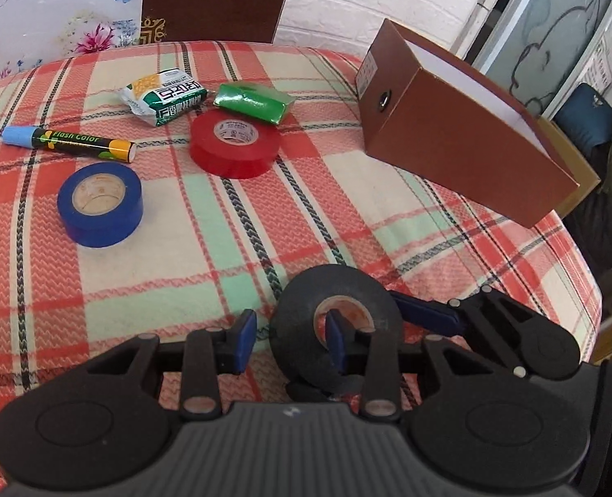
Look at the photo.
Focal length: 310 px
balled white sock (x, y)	no balled white sock in this image
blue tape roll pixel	<100, 204>
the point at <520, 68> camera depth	26.4 inches
